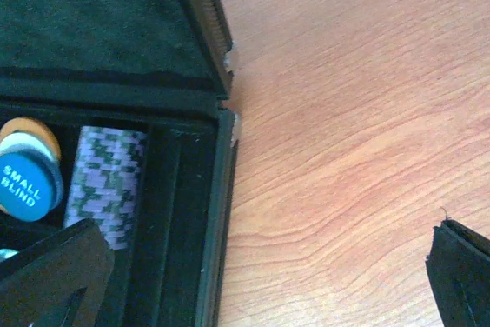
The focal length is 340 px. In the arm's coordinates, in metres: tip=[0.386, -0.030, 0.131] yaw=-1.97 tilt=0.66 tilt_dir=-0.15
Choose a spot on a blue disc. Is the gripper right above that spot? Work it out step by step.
Blue disc: at (23, 183)
Where the gripper would land: (303, 208)
Offset right in the image ~ -0.183 m
Offset up in the image ~ 0.012 m
Image right, in the arm's axes = (cos(yaw), sin(yaw)) = (cos(-1.97), sin(-1.97)) = (-0.389, -0.921)
Image up, in the arm's axes = (-sin(yaw), cos(yaw)) = (0.921, -0.389)
Move = offset right * image right + offset up * image up = -0.183 * (-0.389, -0.921) + 0.012 * (0.921, -0.389) = (0.082, 0.164) m
Goal = tip + move = (0.386, -0.030) + (0.082, 0.164) = (0.468, 0.134) m
Length of the move = sqrt(0.082**2 + 0.164**2) = 0.183 m
Lined up (within 0.02 m)? 0.183 >= 0.02, so no
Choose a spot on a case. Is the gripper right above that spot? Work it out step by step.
Case: at (108, 35)
Where the gripper would land: (303, 208)
Offset right in the image ~ -0.099 m
Offset up in the image ~ 0.092 m
Image right, in the arm's axes = (cos(yaw), sin(yaw)) = (cos(-1.97), sin(-1.97)) = (-0.389, -0.921)
Image up, in the arm's axes = (-sin(yaw), cos(yaw)) = (0.921, -0.389)
Move = offset right * image right + offset up * image up = -0.099 * (-0.389, -0.921) + 0.092 * (0.921, -0.389) = (0.123, 0.055) m
Goal = tip + move = (0.386, -0.030) + (0.123, 0.055) = (0.509, 0.025) m
Length of the move = sqrt(0.123**2 + 0.055**2) = 0.135 m
Lined up (within 0.02 m)? 0.135 >= 0.02, so no
